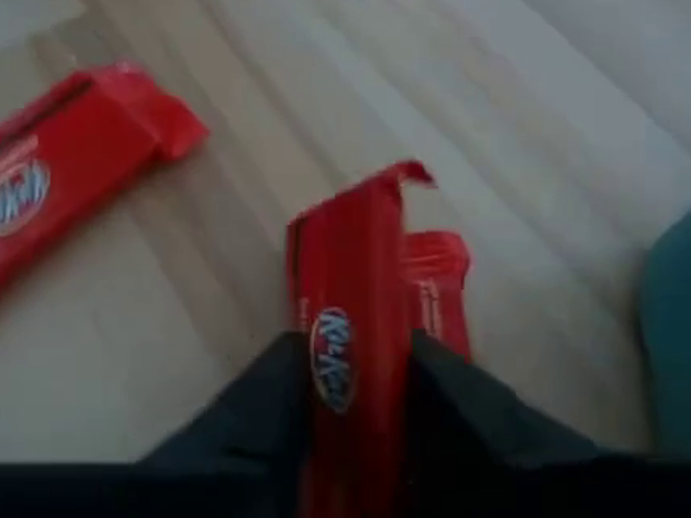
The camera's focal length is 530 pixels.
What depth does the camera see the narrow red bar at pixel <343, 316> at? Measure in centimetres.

Depth: 9.1 cm.

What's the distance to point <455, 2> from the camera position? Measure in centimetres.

I'd say 17.1 cm.

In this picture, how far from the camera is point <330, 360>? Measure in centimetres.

Approximately 9.0 cm.

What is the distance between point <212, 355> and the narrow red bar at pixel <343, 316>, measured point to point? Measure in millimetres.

Around 41 mm, point to point.

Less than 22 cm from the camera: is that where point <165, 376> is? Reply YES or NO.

YES

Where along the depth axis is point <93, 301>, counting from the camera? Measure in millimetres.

Around 116 mm.

